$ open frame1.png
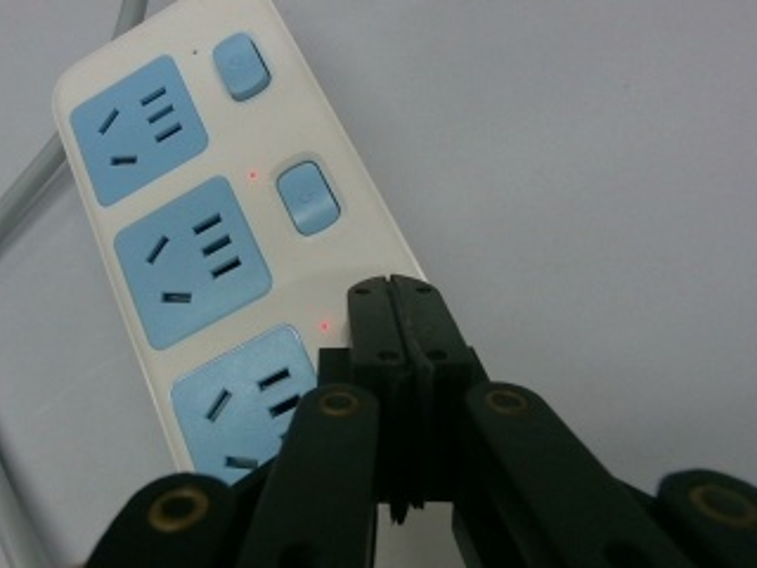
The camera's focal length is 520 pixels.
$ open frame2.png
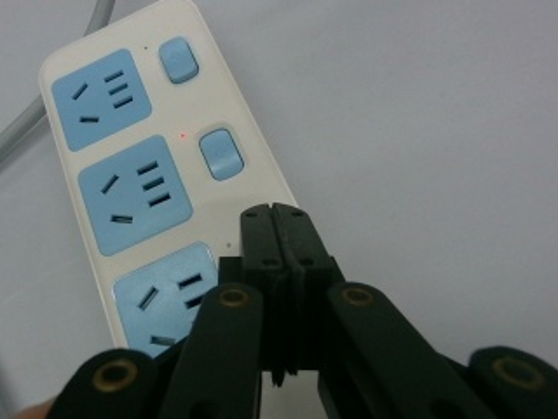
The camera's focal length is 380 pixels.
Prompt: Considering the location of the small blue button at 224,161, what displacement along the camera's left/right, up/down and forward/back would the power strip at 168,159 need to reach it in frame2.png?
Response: Right: 1.9 centimetres, down: 0.1 centimetres, back: 0.3 centimetres.

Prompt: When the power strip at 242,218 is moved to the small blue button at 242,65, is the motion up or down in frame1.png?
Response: Up.

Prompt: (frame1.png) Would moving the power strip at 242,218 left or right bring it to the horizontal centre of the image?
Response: Right.

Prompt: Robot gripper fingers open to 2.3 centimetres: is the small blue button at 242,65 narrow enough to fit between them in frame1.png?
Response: Yes.

